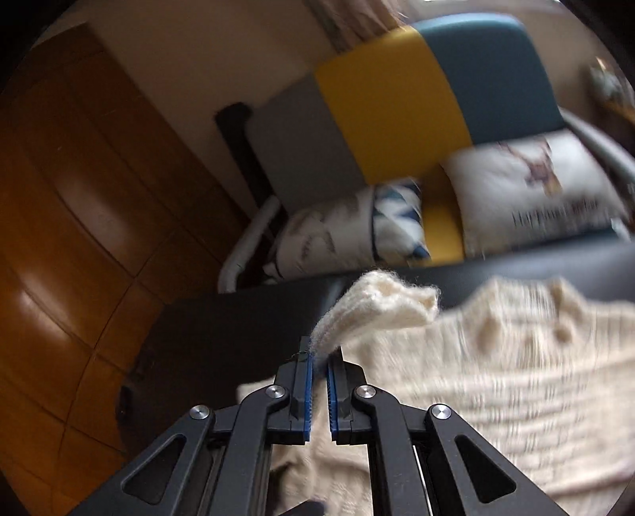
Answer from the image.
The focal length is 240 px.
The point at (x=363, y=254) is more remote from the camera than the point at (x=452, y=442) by 56.1 cm.
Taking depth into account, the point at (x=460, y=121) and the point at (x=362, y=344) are 69.0 cm apart.
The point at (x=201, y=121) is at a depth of 98.8 cm.
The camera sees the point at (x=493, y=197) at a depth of 42.7 cm.
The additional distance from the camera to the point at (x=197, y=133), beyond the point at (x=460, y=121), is 54.6 cm.
